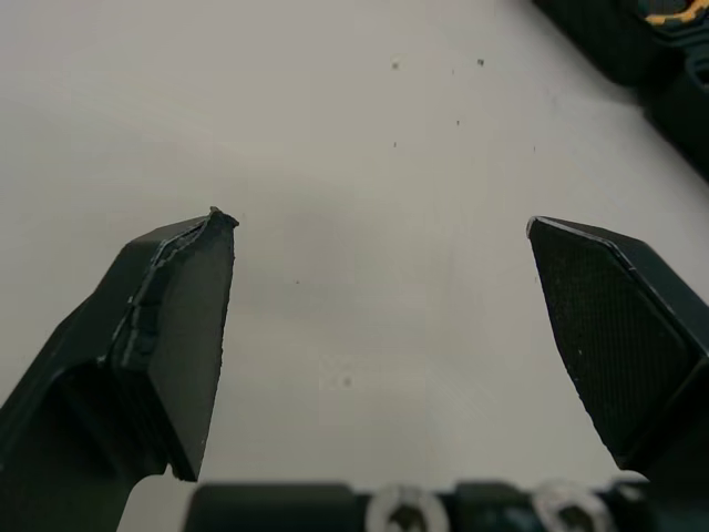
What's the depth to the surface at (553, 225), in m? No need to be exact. Its depth is about 0.09 m.
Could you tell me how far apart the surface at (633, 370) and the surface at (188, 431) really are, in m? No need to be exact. It's about 0.07 m.
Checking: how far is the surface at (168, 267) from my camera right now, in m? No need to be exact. Depth: 0.07 m.
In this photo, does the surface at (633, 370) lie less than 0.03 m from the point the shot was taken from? nope
